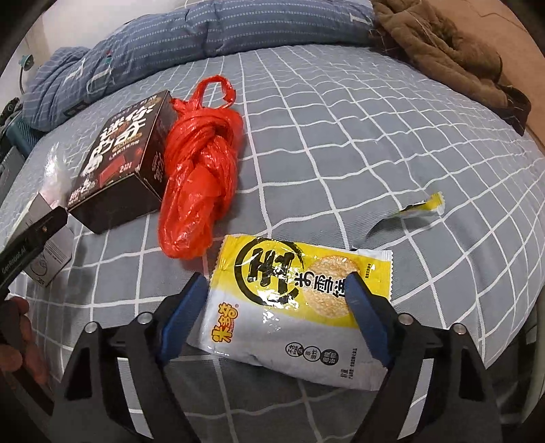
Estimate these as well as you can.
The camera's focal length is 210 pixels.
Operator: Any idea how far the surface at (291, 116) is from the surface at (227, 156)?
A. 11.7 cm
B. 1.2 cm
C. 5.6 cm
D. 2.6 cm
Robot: A
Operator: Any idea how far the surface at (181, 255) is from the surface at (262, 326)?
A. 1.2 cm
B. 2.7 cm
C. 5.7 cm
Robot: C
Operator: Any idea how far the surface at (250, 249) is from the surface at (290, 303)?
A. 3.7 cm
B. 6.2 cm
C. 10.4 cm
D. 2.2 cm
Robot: A
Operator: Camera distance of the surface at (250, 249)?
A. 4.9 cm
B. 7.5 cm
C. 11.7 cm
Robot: C
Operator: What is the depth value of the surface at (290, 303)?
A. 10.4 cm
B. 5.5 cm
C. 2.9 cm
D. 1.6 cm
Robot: A
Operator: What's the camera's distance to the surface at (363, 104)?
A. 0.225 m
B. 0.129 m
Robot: A
